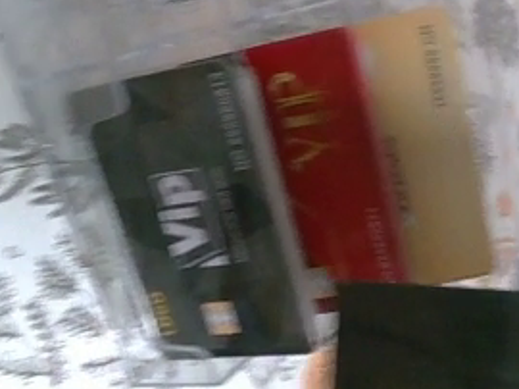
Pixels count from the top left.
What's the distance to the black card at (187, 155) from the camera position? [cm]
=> Around 20.8 cm.
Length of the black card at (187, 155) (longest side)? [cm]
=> It's about 8.8 cm long.
